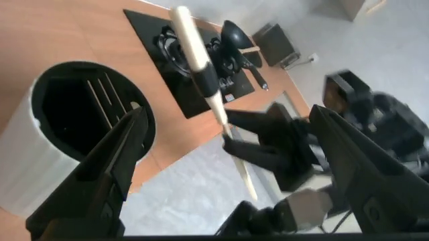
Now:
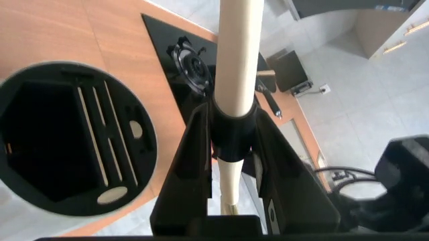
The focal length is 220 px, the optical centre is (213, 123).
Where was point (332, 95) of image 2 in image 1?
[321, 63]
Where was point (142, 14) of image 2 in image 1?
[124, 10]
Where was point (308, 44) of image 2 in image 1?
[291, 15]
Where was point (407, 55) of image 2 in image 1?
[389, 13]
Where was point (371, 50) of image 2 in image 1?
[353, 12]
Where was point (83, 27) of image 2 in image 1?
[73, 30]
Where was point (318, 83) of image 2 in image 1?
[306, 53]
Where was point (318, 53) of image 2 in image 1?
[302, 23]
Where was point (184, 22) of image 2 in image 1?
[165, 11]
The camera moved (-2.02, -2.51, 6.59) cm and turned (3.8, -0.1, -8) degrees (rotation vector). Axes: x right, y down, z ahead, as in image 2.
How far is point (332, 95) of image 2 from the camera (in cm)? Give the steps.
Same point in image 1: (321, 63)
Lens distortion: small
Without the rotation = (321, 63) rotated by (-3.8, 0.1, 8) degrees = (326, 94)
Disparity in x = 326 - 332 = -6 px, too small to triangulate
Depth by eye: about 191.8 cm
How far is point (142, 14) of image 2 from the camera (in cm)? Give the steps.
Same point in image 1: (124, 10)
Lens distortion: small
Without the rotation = (124, 10) rotated by (-3.8, 0.1, 8) degrees = (142, 17)
Disparity in y = 17 - 14 = 3 px, too small to triangulate
Depth by eye: about 69.5 cm
